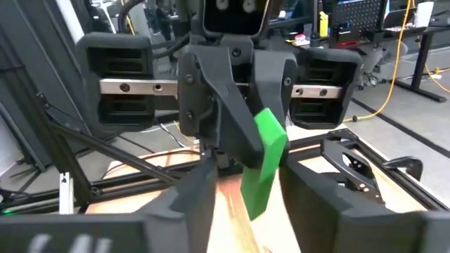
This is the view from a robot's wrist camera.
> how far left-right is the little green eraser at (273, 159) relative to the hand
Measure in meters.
0.009 m to the right
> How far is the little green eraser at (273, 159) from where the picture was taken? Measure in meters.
0.105 m
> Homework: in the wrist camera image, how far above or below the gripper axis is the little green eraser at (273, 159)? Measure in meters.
0.005 m up
